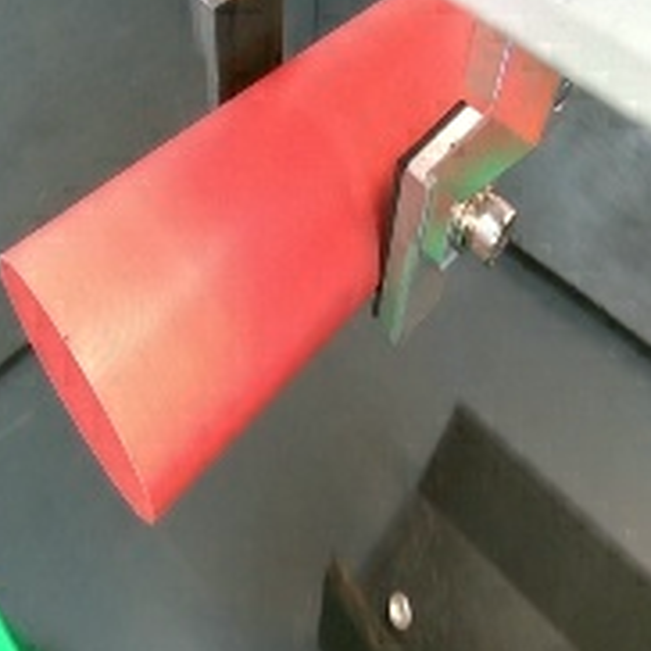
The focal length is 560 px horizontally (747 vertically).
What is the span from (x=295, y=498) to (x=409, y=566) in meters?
0.063

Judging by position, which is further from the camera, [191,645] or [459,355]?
[459,355]

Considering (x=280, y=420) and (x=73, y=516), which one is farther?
(x=280, y=420)

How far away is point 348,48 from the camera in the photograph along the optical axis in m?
0.155

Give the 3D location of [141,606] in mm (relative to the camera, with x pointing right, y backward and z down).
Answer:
(-88, -260, 101)

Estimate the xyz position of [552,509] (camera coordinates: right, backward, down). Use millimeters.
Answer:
(102, -260, 63)

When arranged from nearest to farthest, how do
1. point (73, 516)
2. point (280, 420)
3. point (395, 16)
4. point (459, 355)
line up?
point (395, 16) → point (73, 516) → point (280, 420) → point (459, 355)

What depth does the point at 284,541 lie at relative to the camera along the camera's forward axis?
0.918 ft

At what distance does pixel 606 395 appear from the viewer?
333 millimetres

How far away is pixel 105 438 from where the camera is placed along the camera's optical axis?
113 mm

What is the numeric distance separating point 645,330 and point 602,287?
30 millimetres

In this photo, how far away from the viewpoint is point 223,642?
0.256 metres

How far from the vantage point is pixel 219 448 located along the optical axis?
12.3 centimetres

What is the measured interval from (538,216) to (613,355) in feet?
0.257

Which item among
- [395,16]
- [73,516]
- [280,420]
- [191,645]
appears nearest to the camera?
[395,16]

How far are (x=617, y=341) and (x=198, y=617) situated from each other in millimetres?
271

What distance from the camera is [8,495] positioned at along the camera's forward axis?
282mm

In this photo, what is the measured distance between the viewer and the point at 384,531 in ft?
0.938

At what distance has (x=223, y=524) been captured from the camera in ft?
0.926

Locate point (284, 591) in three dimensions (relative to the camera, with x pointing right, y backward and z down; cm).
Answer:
(-2.0, -26.9, 9.7)

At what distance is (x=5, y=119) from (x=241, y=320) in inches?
10.67

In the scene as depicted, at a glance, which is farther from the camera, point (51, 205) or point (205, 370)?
point (51, 205)

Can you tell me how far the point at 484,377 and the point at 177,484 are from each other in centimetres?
25.2
